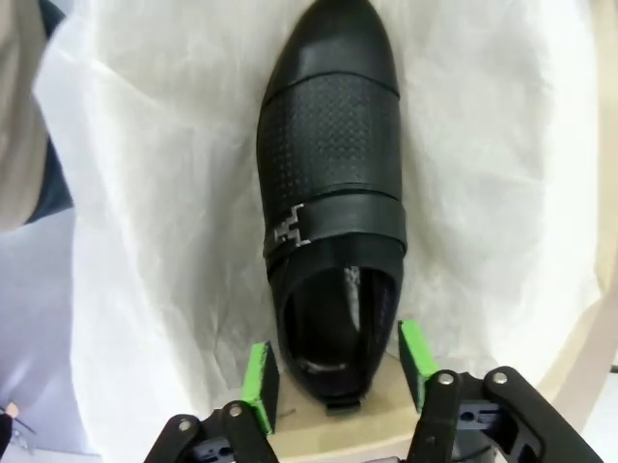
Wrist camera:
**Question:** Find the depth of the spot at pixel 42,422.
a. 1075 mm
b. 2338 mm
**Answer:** a

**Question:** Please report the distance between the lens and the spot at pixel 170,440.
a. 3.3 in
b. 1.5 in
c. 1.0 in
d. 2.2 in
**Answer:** a

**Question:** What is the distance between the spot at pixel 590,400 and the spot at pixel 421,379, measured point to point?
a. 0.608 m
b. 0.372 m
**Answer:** a

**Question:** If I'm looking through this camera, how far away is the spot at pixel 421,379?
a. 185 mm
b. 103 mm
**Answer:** b

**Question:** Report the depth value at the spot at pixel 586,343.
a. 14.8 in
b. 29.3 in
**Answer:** a

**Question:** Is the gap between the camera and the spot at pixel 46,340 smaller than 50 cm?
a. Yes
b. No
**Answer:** b

